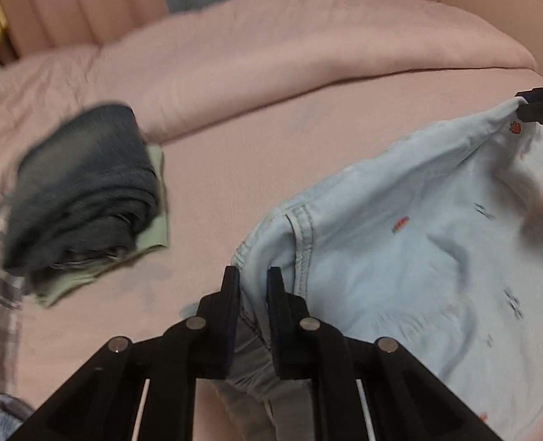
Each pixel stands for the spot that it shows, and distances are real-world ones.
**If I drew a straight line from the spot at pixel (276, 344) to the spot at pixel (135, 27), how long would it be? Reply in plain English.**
I'd say 88.5cm.

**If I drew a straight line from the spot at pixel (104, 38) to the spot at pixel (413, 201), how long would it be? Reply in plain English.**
I'd say 89.1cm.

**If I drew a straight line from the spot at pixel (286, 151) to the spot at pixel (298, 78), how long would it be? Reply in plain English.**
I'd say 9.8cm.

